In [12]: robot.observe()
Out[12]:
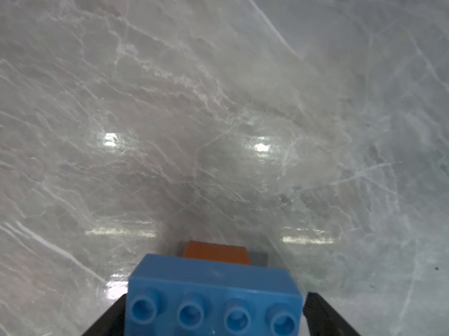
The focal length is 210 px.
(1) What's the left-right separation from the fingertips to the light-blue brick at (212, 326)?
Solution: 0.3 centimetres left
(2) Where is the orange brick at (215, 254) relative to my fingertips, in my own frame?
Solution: 0.3 centimetres left / 1.2 centimetres up / 1.7 centimetres forward
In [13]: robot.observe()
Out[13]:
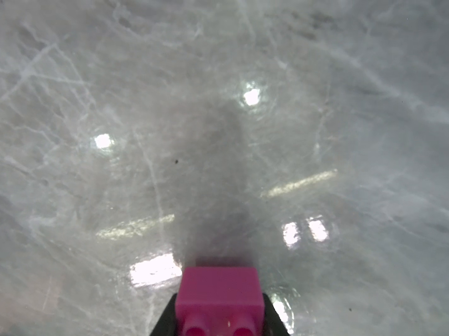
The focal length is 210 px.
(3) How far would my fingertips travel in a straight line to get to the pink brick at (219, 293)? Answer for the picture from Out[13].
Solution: 2.1 centimetres
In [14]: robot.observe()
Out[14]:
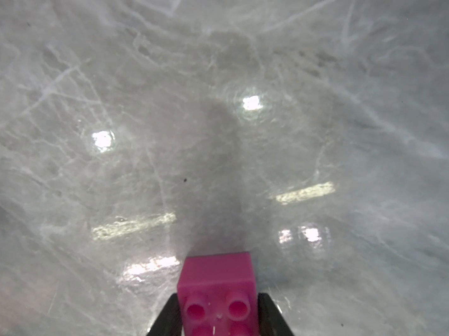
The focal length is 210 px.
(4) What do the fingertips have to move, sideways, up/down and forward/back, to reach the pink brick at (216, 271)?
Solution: 0.3 centimetres left / 1.7 centimetres up / 0.2 centimetres forward
